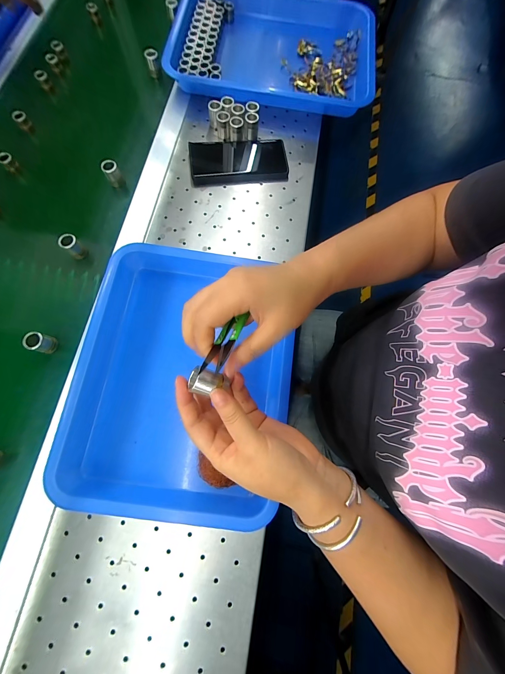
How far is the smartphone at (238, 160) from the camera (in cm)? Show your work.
Edges: (189, 165), (287, 161)
Physical size across the view ≈ 16.7 cm
Size in the image = sqrt((287 - 189)^2 + (165 - 161)^2) = 98 px
Focal length ≈ 250 px
Distance = focal length * physical size / size in the image = 250 * 16.7 / 98 = 42.6 cm
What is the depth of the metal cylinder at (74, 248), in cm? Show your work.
Edges: (59, 235), (87, 256)
Physical size across the view ≈ 5.0 cm
Size in the image = sqrt((87 - 59)^2 + (256 - 235)^2) = 35 px
Distance = focal length * physical size / size in the image = 250 * 5.0 / 35 = 35.7 cm
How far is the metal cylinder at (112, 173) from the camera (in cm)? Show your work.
Edges: (104, 159), (121, 187)
Physical size across the view ≈ 5.4 cm
Size in the image = sqrt((121 - 104)^2 + (187 - 159)^2) = 33 px
Distance = focal length * physical size / size in the image = 250 * 5.4 / 33 = 40.9 cm
